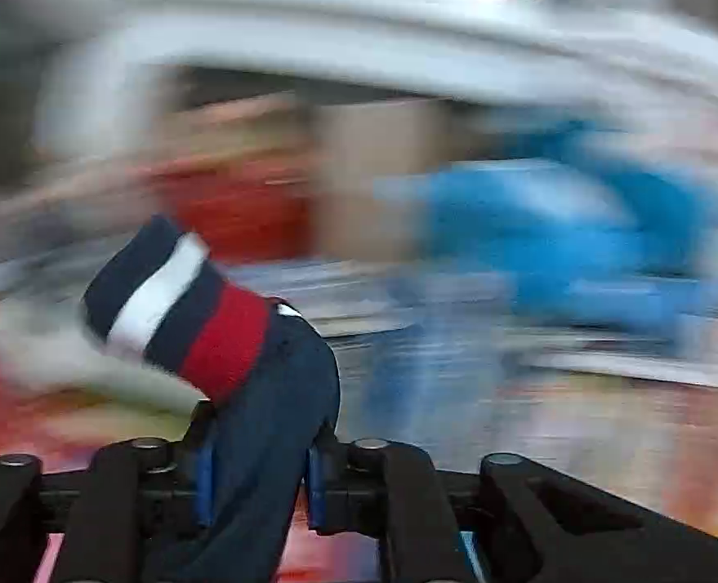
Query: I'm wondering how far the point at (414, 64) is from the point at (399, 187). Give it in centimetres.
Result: 19 centimetres
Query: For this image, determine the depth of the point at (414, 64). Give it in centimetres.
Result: 69 centimetres
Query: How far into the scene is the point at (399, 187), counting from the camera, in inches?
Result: 23 inches
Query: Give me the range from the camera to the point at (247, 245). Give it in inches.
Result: 21 inches
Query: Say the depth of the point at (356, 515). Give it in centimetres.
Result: 11 centimetres
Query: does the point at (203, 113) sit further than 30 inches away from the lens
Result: no
